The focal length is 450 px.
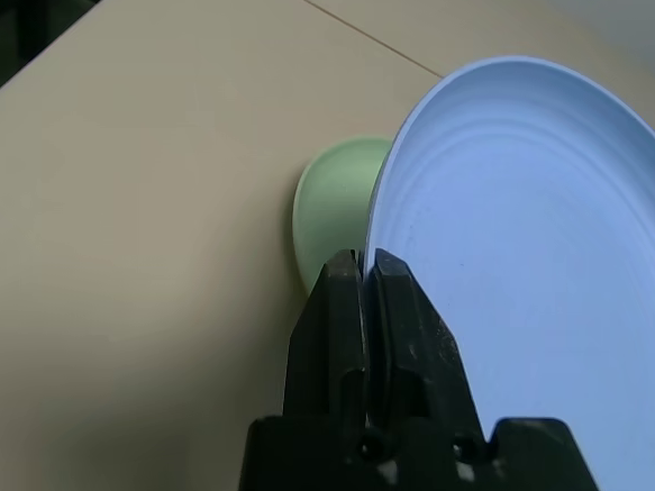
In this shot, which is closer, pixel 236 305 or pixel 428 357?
pixel 428 357

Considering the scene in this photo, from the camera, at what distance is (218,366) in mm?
198

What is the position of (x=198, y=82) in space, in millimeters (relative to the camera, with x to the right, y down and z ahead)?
(-88, -111, 299)

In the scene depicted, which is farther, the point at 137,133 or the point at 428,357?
the point at 137,133

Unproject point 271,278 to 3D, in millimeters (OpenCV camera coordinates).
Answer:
(-30, 17, 236)

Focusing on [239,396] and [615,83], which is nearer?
[239,396]

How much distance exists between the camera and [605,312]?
0.165m

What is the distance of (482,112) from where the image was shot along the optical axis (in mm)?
162

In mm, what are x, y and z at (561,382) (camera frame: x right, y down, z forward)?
(81, 48, 154)

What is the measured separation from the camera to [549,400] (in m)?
0.150

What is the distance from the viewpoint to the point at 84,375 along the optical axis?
0.568 ft

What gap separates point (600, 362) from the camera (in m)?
0.160

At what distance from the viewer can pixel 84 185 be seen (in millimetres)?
219

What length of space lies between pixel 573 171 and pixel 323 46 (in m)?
0.293

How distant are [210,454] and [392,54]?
41.4 cm

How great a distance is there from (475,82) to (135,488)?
189 mm

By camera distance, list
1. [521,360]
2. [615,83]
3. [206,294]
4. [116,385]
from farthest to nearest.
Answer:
1. [615,83]
2. [206,294]
3. [116,385]
4. [521,360]

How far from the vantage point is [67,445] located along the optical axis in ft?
0.521

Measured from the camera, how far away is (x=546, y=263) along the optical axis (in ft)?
0.536

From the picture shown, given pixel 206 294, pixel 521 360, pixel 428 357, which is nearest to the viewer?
pixel 428 357

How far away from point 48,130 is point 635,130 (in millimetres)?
274

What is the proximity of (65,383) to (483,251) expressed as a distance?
0.537 ft

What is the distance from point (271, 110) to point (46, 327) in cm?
20.4
